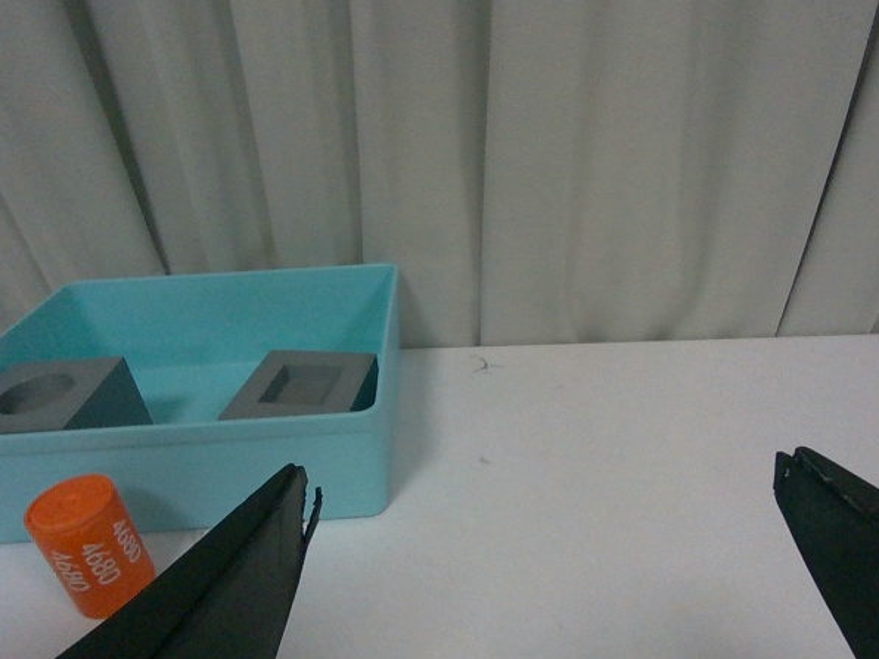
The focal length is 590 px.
1. sideways + vertical offset from gripper axis to the cylinder
9in left, 7in down
2. Along the gripper's pointing direction, how far is the fingertip plane from the cylinder?
6in
